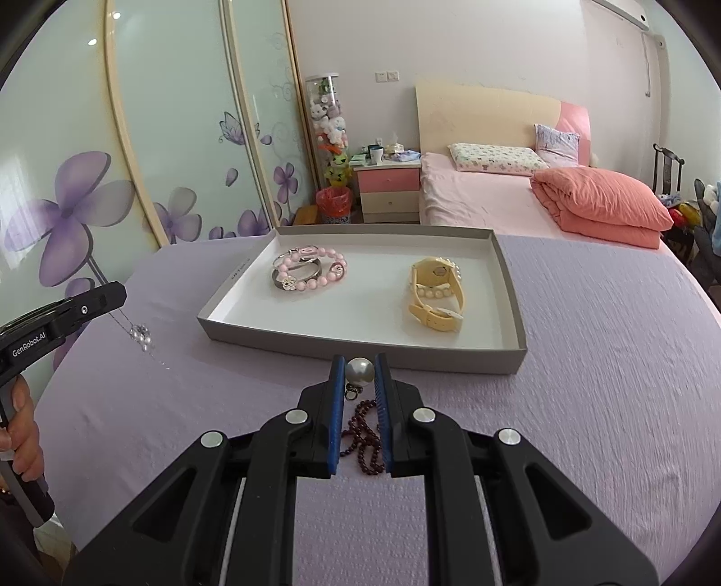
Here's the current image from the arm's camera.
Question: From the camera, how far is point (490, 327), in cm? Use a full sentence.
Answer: Relative to the camera, point (490, 327) sits at a depth of 25.4 centimeters.

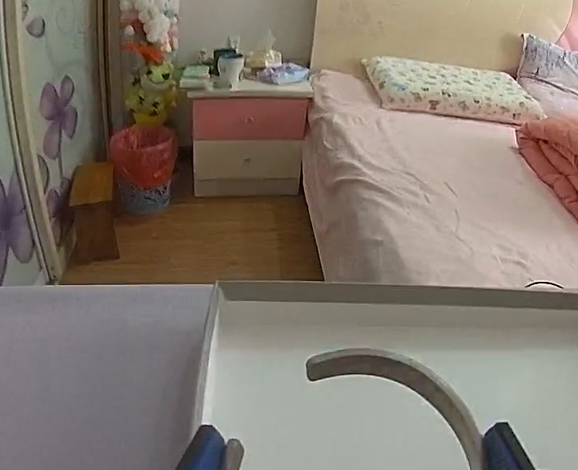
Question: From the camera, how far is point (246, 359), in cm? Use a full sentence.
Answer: Relative to the camera, point (246, 359) sits at a depth of 28.8 centimeters.

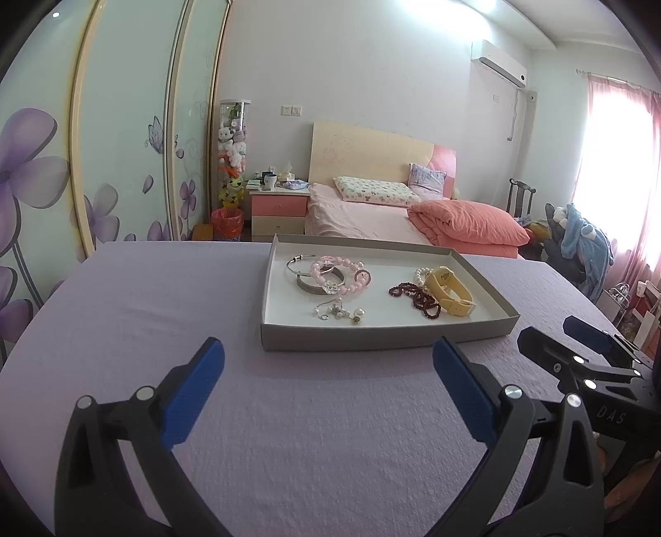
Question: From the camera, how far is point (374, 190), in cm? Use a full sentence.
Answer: Relative to the camera, point (374, 190) sits at a depth of 189.0 centimeters.

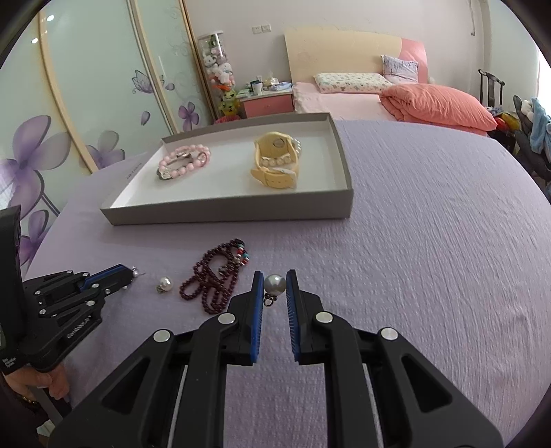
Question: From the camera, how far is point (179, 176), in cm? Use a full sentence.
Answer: Relative to the camera, point (179, 176) sits at a depth of 30.0 centimeters.

